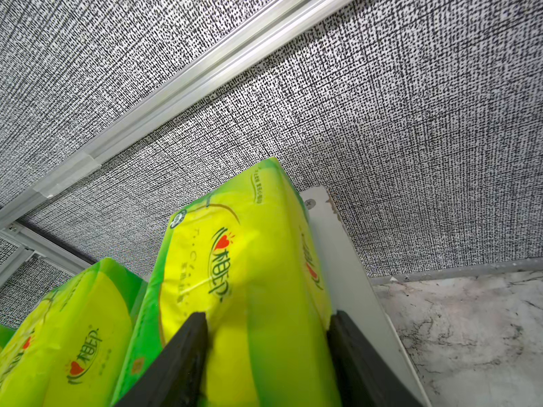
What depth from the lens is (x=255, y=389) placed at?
69 millimetres

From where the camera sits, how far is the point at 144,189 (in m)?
0.448

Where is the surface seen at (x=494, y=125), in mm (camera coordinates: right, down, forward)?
(263, -86, 271)

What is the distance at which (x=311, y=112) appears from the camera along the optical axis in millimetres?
288

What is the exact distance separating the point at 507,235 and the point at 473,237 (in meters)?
0.043

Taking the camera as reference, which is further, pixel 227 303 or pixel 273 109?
pixel 273 109

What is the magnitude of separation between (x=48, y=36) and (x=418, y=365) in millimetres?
674

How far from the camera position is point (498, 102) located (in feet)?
0.830

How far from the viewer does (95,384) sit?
15.6 cm

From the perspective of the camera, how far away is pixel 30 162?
0.439 metres

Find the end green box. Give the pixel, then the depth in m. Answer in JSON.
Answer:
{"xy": [250, 264], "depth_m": 0.097}

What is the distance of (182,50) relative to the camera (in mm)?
261

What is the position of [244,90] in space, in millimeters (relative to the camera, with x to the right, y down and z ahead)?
(-34, -132, 281)

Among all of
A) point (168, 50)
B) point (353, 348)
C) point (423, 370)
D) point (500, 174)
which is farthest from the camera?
point (423, 370)

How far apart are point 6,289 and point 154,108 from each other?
2.211 feet

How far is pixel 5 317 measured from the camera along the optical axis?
555 mm

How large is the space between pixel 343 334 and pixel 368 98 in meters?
0.259

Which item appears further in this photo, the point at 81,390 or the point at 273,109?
the point at 273,109
